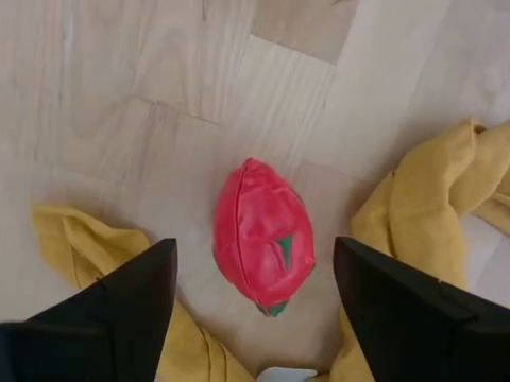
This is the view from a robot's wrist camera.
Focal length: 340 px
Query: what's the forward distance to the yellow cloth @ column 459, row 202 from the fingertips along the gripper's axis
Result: roughly 0.065 metres
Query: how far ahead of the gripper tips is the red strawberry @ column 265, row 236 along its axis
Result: roughly 0.034 metres
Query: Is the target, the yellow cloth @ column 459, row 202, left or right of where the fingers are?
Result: right
